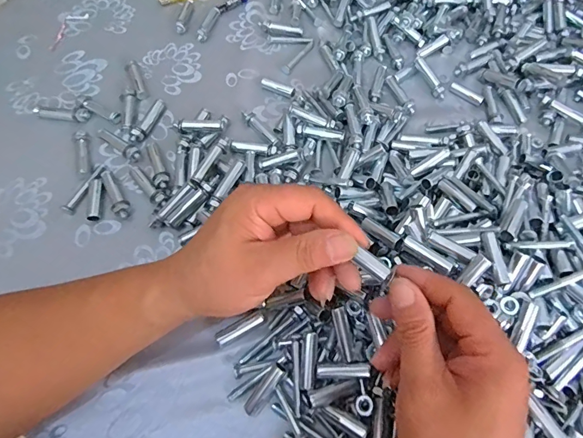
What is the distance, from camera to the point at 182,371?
1.119ft

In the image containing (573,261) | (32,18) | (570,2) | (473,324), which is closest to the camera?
(473,324)

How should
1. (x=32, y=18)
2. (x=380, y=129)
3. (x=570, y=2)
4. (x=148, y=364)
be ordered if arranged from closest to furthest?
(x=148, y=364) → (x=380, y=129) → (x=570, y=2) → (x=32, y=18)

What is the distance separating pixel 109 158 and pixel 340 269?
11.07 inches

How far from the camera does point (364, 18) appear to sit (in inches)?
18.60

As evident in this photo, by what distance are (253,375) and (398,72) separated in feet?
1.12

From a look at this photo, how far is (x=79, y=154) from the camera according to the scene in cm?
42.2

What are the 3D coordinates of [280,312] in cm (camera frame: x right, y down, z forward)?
(-0.7, 7.5, 34.7)

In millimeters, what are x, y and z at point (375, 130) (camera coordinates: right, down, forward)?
(87, -91, 403)

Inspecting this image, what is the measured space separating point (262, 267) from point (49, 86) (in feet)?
1.23

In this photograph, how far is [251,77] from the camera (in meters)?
0.46

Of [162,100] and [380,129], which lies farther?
[162,100]

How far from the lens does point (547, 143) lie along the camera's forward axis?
39.6 centimetres

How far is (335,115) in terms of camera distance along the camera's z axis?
1.342 feet

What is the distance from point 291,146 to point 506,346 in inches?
10.12

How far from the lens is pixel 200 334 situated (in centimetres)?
35.2

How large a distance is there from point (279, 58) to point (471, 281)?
327 mm

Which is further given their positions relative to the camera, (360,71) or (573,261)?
(360,71)

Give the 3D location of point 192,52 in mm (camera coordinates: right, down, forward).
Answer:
(-116, -199, 480)

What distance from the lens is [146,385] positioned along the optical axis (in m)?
0.34

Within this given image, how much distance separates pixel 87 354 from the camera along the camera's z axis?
280 millimetres

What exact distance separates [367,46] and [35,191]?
37.8 centimetres

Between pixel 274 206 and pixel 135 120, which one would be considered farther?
pixel 135 120
